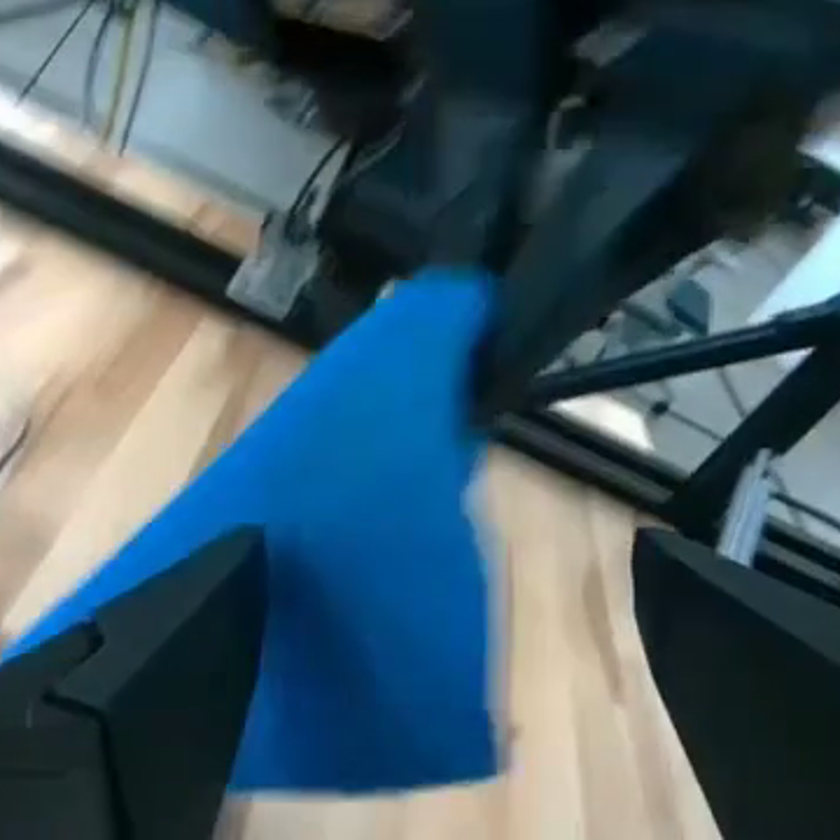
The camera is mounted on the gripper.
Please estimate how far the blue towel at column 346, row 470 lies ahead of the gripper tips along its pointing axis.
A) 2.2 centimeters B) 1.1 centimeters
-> B
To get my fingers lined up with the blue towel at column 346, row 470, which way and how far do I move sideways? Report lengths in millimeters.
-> left by 16 millimeters
